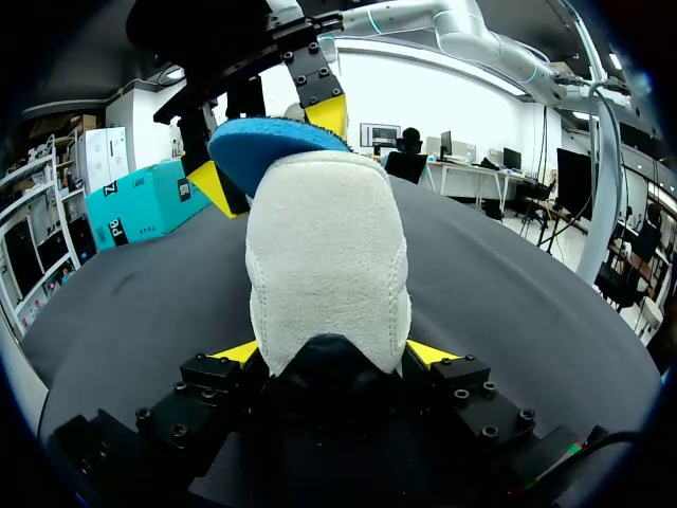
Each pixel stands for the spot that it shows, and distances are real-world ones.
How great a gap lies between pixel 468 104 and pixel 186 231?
14.250ft

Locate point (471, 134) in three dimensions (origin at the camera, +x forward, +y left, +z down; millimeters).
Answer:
(2929, -2343, -2170)

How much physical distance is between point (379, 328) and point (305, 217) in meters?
0.04

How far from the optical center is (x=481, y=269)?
21.8cm

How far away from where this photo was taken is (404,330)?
0.08 meters

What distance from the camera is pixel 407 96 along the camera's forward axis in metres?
2.62

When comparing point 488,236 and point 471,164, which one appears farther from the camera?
point 471,164

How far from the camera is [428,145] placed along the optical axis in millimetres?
2939

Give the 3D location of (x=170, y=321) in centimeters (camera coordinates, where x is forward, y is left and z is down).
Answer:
(15.9, 15.3, 5.7)

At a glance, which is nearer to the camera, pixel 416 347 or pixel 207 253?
pixel 416 347

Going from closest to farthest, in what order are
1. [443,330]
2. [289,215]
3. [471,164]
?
1. [289,215]
2. [443,330]
3. [471,164]

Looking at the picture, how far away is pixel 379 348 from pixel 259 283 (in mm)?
44

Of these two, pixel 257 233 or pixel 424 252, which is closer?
pixel 257 233

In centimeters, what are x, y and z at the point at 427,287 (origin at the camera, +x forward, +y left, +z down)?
(19.7, -8.6, 2.6)

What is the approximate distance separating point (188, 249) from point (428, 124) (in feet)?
12.16

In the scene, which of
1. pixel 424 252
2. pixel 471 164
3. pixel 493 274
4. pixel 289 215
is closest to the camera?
pixel 289 215

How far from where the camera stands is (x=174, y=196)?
1.282 feet

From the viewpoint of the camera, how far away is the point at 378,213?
0.211ft

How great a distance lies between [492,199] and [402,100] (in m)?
2.55

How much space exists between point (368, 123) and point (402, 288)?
11.088 ft

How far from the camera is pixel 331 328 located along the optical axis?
0.216 feet

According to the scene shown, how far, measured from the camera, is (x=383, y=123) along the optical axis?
2.80 metres

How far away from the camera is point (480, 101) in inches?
103.38
